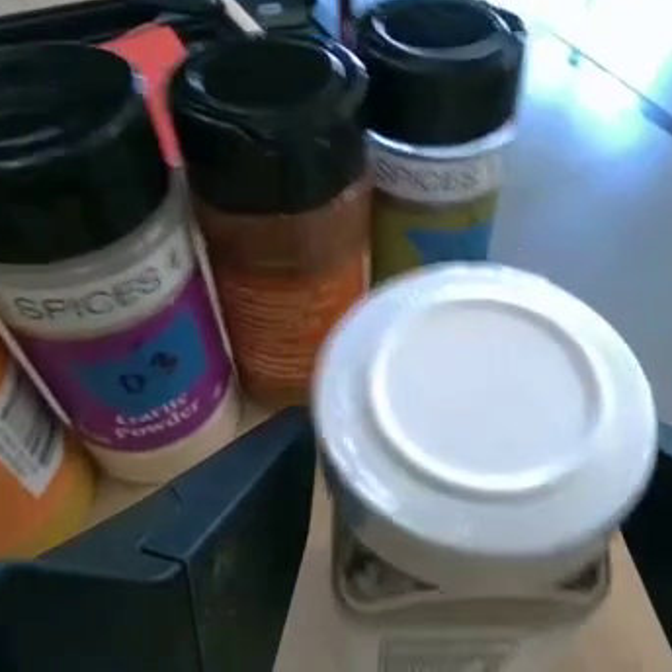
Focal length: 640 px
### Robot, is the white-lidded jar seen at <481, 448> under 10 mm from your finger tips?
No.

